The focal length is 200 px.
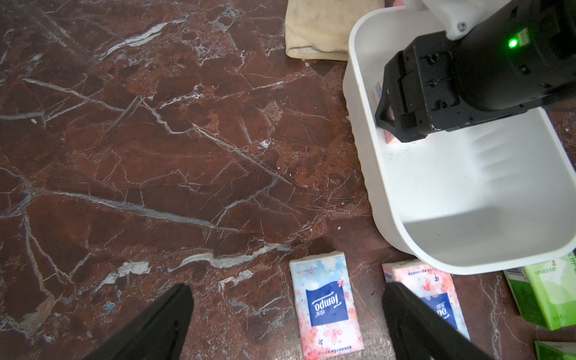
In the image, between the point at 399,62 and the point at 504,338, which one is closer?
the point at 399,62

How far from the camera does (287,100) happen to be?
10.07 inches

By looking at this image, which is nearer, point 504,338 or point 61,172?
point 504,338

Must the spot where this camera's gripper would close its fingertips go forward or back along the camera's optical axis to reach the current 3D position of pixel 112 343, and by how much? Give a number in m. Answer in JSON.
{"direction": "back", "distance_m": 0.034}

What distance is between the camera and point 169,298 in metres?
0.081

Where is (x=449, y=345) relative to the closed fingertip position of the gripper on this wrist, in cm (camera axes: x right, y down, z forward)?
(4.8, -0.5, -3.7)

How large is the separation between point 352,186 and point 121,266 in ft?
0.841

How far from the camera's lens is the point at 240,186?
22.8 cm

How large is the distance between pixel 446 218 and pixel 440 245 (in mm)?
32

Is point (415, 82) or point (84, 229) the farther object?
point (84, 229)

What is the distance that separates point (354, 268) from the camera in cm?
20.9

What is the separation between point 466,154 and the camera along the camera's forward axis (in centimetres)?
24.0

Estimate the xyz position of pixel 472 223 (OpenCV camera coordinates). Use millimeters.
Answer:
(204, 45, 220)

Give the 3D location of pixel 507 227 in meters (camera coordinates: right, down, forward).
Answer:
(0.225, 0.046, 0.204)

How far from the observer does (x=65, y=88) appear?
25.3cm

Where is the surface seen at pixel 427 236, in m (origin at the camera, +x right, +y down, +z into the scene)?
(0.150, 0.057, 0.215)

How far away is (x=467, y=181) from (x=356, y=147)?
0.133m

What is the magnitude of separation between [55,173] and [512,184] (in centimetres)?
49.9

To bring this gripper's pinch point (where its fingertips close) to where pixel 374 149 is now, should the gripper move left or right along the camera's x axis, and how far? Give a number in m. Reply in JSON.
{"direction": "right", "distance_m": 0.076}

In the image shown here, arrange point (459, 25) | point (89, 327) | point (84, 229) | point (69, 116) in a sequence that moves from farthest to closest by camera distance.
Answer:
point (69, 116), point (84, 229), point (89, 327), point (459, 25)

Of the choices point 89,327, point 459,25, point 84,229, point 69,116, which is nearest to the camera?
point 459,25

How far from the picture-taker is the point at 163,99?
25.2 cm

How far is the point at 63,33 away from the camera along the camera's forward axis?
27.4 cm

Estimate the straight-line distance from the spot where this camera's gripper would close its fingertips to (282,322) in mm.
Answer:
128

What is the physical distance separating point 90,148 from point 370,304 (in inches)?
13.74

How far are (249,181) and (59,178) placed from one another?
0.701 ft

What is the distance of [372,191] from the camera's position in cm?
20.0
